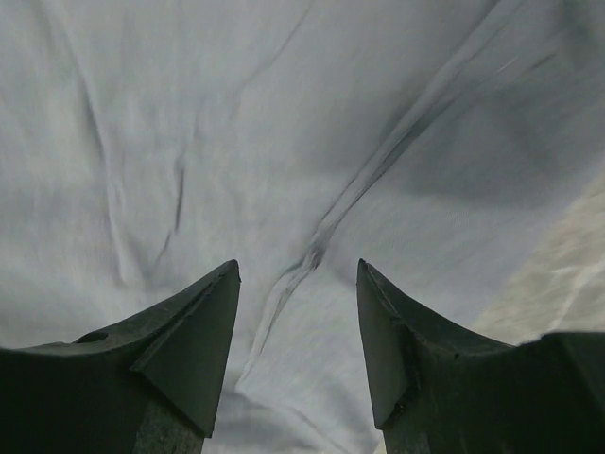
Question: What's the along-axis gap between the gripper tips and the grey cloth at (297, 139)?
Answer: That'd be 2.8in.

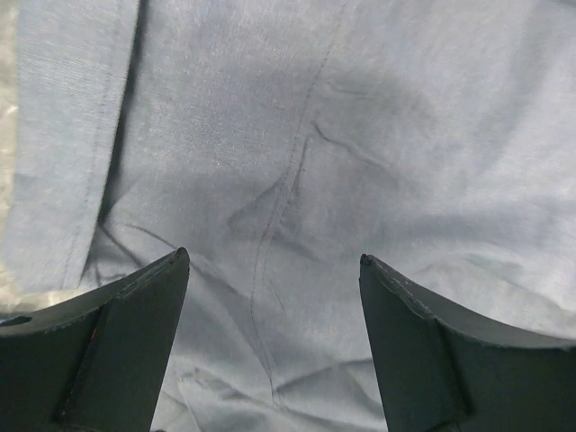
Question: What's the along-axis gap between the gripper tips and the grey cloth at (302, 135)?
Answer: That'd be 2.9in.

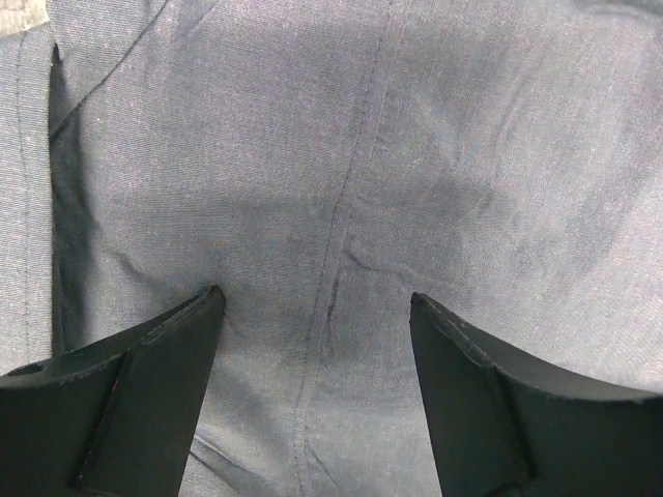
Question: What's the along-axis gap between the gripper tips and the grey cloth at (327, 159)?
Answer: That'd be 1.3in.

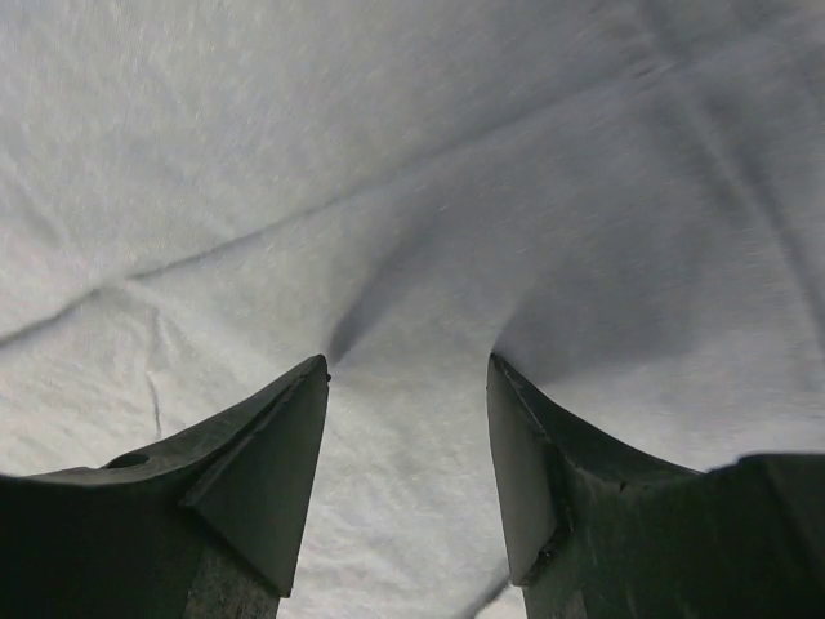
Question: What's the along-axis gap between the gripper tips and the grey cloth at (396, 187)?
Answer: That'd be 0.8in.

